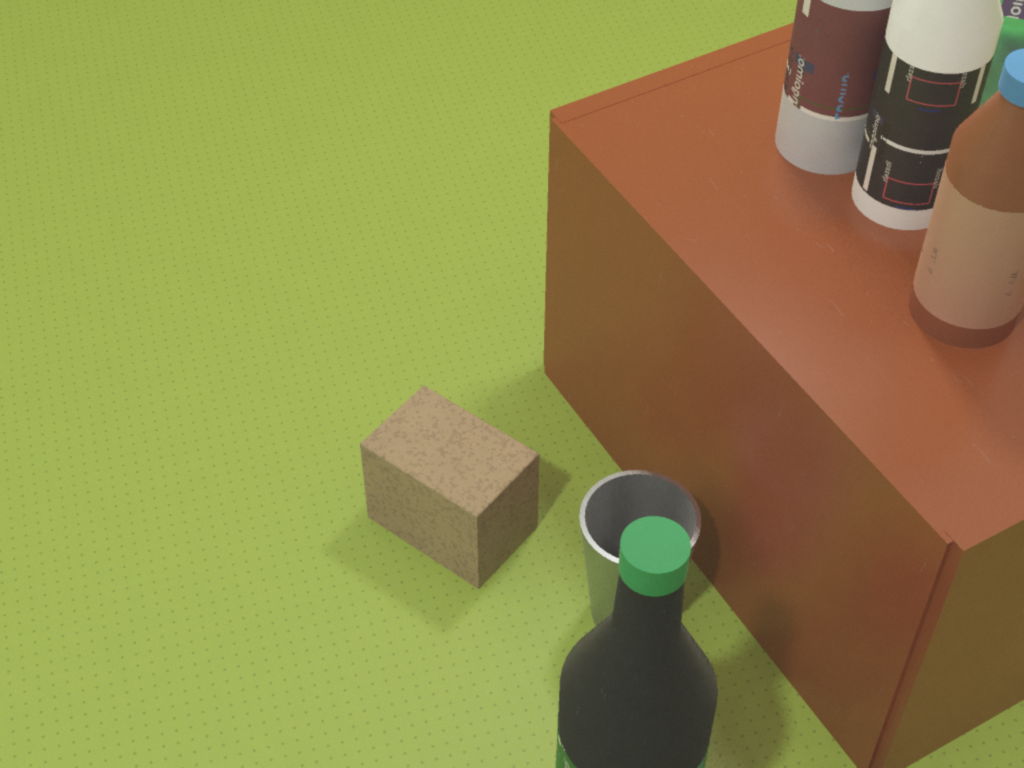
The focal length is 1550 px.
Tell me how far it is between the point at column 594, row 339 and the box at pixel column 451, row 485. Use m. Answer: 0.146 meters
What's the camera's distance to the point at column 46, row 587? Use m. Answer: 1.007 meters
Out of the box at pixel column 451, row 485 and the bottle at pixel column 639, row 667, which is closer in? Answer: the bottle
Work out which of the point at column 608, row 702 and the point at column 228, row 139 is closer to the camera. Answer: the point at column 608, row 702
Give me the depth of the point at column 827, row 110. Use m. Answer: 0.891 meters
